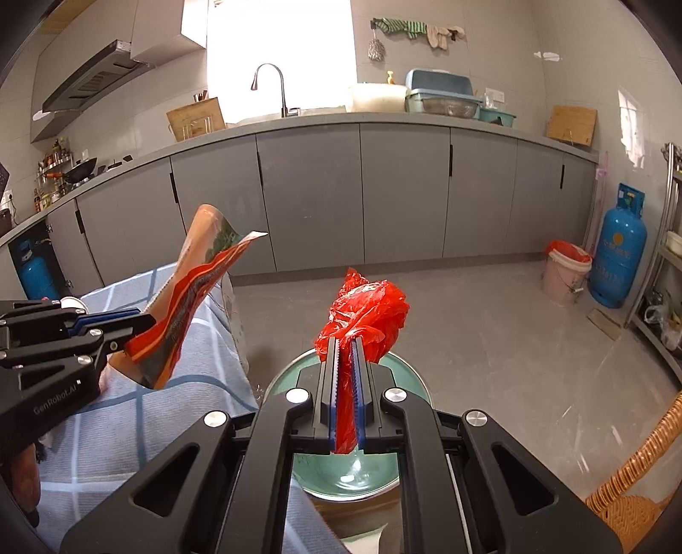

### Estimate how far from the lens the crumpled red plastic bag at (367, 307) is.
16.5 centimeters.

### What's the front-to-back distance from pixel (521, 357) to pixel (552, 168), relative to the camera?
24.4 centimeters.

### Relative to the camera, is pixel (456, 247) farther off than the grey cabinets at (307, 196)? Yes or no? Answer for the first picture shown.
Yes.

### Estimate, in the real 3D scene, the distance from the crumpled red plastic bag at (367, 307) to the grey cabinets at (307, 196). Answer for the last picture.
100.2 centimeters.

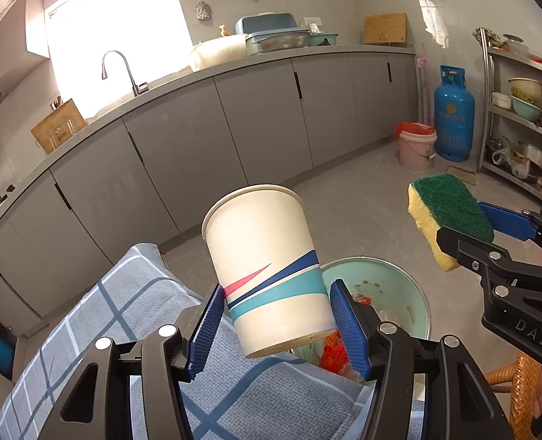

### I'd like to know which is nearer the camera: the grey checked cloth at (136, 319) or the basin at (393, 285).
The grey checked cloth.

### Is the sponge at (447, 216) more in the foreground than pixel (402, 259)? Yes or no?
Yes.

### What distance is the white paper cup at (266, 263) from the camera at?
10.9 centimeters.

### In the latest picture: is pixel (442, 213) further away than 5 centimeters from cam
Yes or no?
Yes.

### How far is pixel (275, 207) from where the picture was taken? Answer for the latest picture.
12.8 centimeters.

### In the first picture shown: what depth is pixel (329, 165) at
101.9 centimeters.

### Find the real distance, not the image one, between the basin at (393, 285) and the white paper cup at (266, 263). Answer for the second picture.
32.9 centimeters.

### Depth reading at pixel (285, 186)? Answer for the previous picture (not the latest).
105.0 centimeters.

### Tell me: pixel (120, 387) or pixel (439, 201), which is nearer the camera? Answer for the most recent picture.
Pixel (120, 387).

